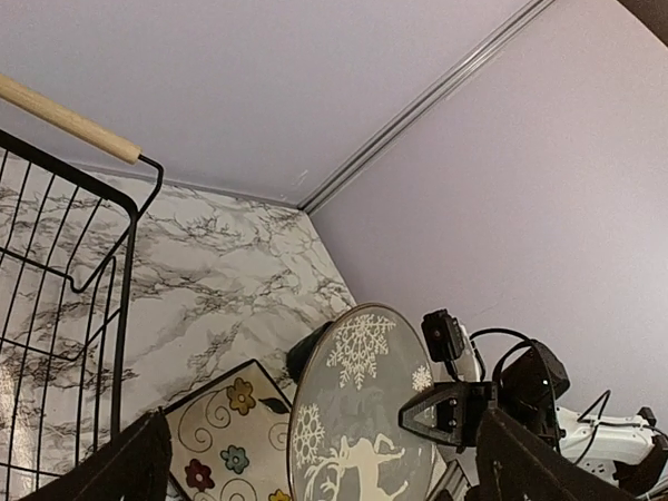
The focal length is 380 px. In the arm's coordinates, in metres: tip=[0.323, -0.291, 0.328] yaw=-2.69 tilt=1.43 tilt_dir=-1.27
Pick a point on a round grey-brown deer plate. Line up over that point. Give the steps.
Round grey-brown deer plate: pixel (350, 451)
Where the gripper would land: below the image
Error right in the image ≈ 0.134 m
Error up in the image ≈ 0.063 m
Image right, in the arm's axes = (cos(yaw), sin(yaw)) = (cos(-2.69), sin(-2.69)) = (-0.900, -0.436)
Image up, in the arm's axes = (-sin(yaw), cos(yaw)) = (0.436, -0.900)
Move = error right · image right + error up · image up = 0.134 · (-0.900, -0.436) + 0.063 · (0.436, -0.900) = (-0.093, -0.115) m
Target = tip + move = (0.323, -0.291) + (-0.093, -0.115) = (0.230, -0.406) m
Distance to move = √((-0.093)² + (-0.115)²) = 0.148 m
Lined up to begin with (within 0.02 m)? 0.148 ≥ 0.02, so no
